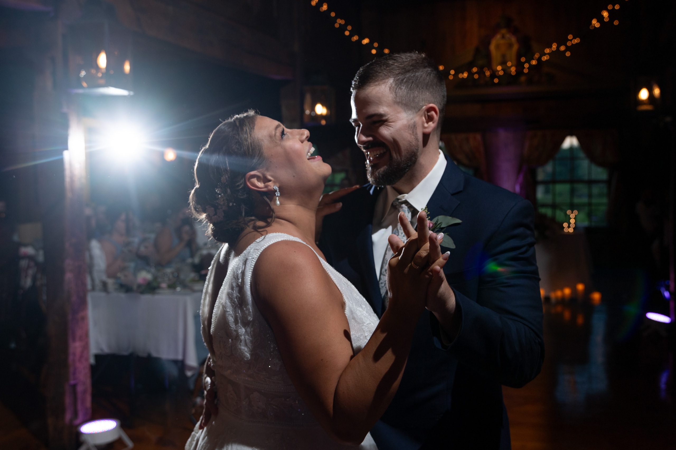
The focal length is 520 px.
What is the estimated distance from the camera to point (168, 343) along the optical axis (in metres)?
4.01

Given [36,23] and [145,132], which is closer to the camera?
[36,23]

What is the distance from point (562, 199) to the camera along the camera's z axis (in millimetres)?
11242

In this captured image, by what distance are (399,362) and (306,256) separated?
301 mm

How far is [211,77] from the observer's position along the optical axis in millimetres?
5934

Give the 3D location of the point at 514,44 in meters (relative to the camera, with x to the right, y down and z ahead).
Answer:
(3.48, -3.57, 10.17)

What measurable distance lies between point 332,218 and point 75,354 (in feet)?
8.62

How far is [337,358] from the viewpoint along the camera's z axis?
3.39 feet

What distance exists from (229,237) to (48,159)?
2634 mm

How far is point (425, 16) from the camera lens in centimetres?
1134

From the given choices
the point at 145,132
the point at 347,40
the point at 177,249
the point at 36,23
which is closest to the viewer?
the point at 36,23

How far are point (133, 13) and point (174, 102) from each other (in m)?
3.21

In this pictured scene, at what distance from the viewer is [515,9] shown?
10.9 m

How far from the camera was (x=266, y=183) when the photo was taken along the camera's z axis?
1.40 metres

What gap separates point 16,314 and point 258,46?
3.74 meters

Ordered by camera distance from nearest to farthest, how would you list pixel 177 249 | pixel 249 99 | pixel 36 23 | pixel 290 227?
pixel 290 227 → pixel 36 23 → pixel 177 249 → pixel 249 99

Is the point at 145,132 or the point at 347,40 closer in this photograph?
the point at 145,132

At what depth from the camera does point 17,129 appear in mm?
3352

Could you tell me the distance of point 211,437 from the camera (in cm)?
137

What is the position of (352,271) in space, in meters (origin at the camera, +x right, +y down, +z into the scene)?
(0.04, 0.15, 1.60)

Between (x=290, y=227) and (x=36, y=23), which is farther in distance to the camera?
(x=36, y=23)

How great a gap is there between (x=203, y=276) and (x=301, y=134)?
334 cm

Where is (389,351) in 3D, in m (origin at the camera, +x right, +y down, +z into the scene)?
(0.10, 0.25, 1.02)
